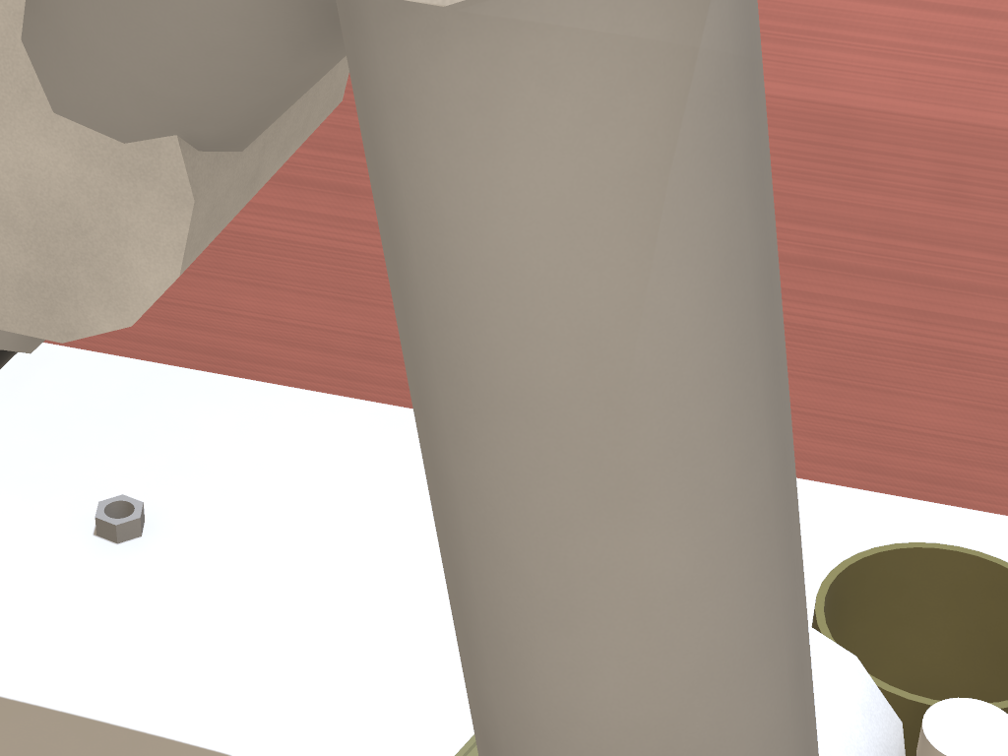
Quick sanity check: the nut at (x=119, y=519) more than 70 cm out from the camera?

yes

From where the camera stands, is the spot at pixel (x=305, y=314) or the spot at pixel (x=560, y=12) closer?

spot at pixel (x=560, y=12)

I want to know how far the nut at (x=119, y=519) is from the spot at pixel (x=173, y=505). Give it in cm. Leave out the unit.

3.3

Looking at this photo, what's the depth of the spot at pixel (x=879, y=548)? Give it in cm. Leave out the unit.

71.8

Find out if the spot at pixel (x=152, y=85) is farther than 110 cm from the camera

no

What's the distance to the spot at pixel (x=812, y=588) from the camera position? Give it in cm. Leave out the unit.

85.3

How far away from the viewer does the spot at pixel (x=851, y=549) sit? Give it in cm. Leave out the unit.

87.7

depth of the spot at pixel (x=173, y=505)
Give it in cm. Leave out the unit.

88.7

